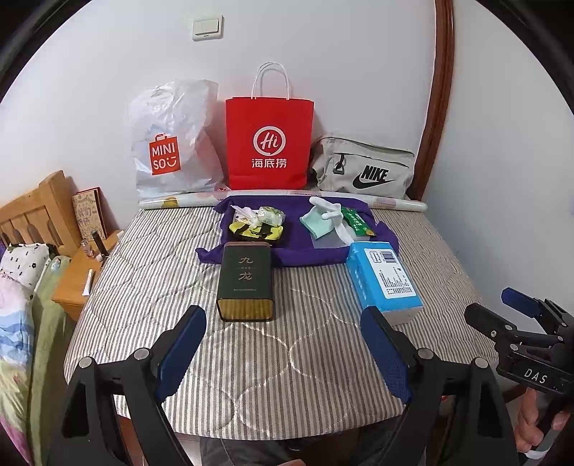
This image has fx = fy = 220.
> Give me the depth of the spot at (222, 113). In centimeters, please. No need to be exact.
Close to 51 cm.
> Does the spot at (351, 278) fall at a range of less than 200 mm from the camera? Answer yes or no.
no
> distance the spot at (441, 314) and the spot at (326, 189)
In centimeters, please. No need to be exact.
They're about 46 cm apart.
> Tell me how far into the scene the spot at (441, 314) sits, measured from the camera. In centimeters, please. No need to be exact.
It's about 35 cm away.
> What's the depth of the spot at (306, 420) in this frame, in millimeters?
That's 219 mm.
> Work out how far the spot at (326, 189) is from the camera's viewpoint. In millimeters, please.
It's 628 mm away.
